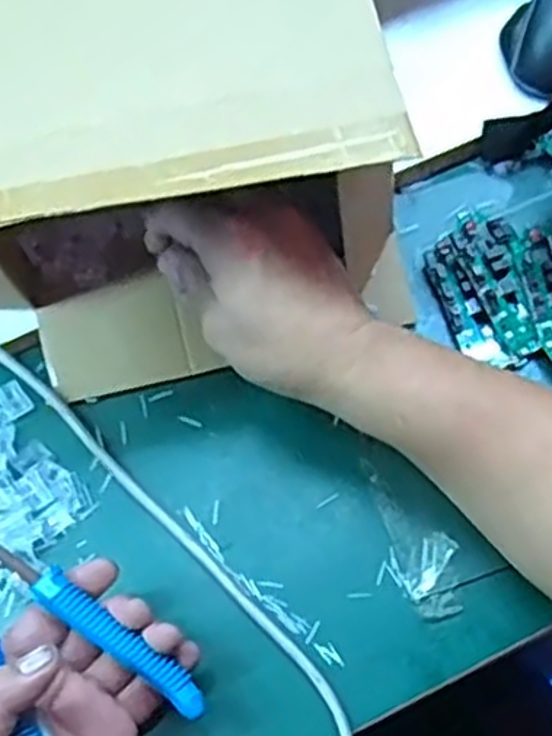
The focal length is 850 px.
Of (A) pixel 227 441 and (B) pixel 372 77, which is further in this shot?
(A) pixel 227 441

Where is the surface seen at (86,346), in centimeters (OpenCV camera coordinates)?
(-11.2, -0.9, 54.7)

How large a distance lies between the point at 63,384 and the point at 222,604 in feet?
0.549

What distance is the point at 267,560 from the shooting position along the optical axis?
484mm

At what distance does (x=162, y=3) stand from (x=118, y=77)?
0.163ft

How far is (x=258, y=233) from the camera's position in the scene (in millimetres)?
442

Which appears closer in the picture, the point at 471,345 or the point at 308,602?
the point at 308,602

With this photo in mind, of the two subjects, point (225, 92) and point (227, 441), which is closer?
point (225, 92)

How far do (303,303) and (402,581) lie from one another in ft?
0.536

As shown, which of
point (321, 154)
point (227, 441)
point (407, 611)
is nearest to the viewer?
point (321, 154)

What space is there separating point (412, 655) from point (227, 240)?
0.784ft

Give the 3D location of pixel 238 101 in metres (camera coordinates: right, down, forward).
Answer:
(-0.016, -0.128, 0.461)

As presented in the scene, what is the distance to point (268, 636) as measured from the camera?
0.461 metres

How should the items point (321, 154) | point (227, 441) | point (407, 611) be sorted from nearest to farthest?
1. point (321, 154)
2. point (407, 611)
3. point (227, 441)

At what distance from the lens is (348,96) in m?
0.446

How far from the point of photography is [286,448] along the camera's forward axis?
51.2 centimetres

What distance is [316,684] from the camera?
445 millimetres

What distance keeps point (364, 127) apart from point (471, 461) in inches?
6.53

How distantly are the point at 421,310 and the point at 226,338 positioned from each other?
0.146 meters

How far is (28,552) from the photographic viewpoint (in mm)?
497

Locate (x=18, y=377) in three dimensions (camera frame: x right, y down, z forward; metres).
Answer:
(-0.151, 0.010, 0.540)

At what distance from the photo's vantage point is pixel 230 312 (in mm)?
445

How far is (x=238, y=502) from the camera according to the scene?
50.1 centimetres
